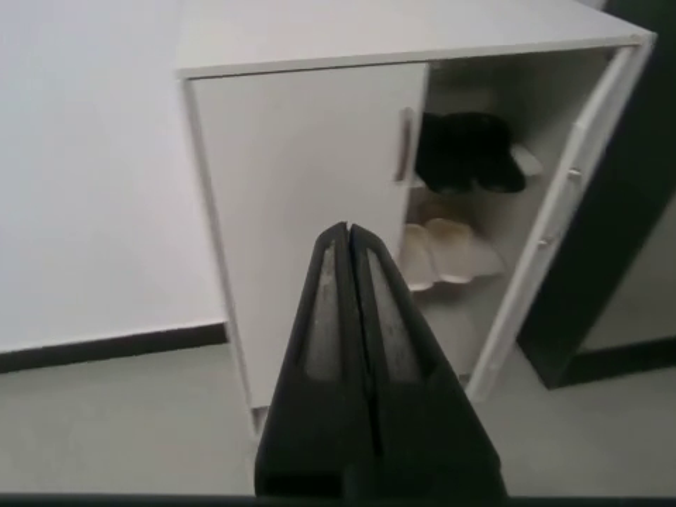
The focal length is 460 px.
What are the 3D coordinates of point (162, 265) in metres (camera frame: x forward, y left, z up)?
(0.928, 0.359, -0.024)

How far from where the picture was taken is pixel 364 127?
0.51m

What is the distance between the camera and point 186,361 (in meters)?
1.07

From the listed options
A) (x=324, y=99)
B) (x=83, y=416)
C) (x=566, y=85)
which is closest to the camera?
(x=324, y=99)

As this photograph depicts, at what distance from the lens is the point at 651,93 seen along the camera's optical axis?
2.384 feet

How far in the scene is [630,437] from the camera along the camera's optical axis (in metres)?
1.02

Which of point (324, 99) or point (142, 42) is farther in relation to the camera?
point (142, 42)

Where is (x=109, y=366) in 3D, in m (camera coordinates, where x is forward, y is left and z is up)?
(1.047, 0.535, -0.264)

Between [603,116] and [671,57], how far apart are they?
0.21 m

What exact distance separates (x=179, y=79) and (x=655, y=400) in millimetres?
1193

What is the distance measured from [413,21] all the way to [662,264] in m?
0.63

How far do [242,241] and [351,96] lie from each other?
21.7cm

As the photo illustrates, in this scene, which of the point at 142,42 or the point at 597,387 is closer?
the point at 142,42

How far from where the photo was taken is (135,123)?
2.391 ft

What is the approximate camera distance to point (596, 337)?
0.95 meters

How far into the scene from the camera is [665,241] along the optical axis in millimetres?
791

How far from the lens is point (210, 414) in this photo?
98.4 cm
